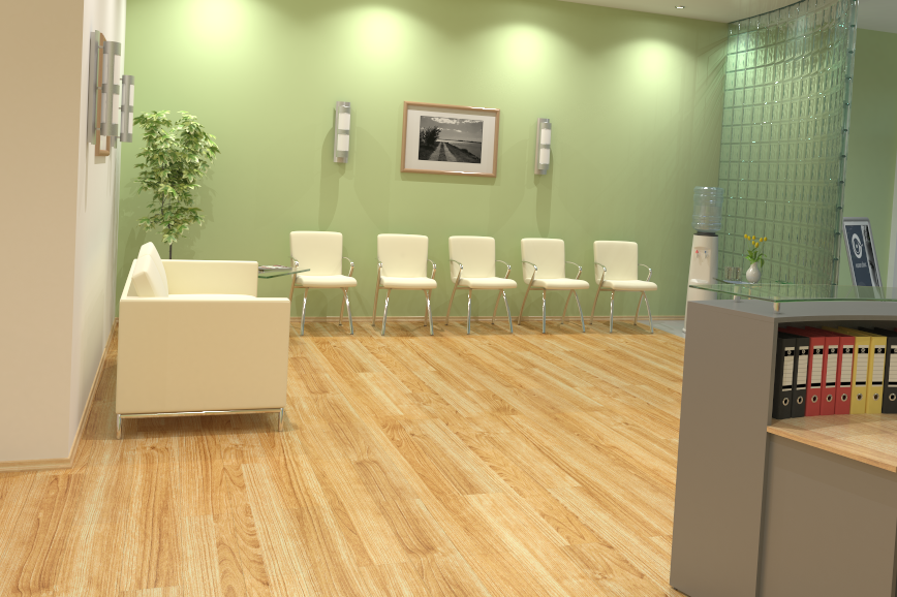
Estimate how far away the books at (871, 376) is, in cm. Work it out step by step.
Edge pixels: (865, 331), (865, 413)
Real size ≈ 30.8 cm
Apparent size = 413 - 331 = 82 px
Focal length ≈ 920 px
Distance from the camera = focal length * real size / apparent size = 920 * 30.8 / 82 = 345.6 cm
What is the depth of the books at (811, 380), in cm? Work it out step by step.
Edge pixels: (802, 328), (804, 416)
Real size ≈ 32.1 cm
Apparent size = sqrt((804 - 802)^2 + (416 - 328)^2) = 88 px
Distance from the camera = focal length * real size / apparent size = 920 * 32.1 / 88 = 335.6 cm
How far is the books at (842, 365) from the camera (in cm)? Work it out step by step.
Edge pixels: (838, 331), (837, 414)
Real size ≈ 30.8 cm
Apparent size = sqrt((838 - 837)^2 + (414 - 331)^2) = 83 px
Distance from the camera = focal length * real size / apparent size = 920 * 30.8 / 83 = 341.4 cm
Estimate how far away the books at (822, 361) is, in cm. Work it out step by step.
Edge pixels: (813, 327), (818, 415)
Real size ≈ 32.3 cm
Apparent size = sqrt((818 - 813)^2 + (415 - 327)^2) = 88 px
Distance from the camera = focal length * real size / apparent size = 920 * 32.3 / 88 = 337.7 cm
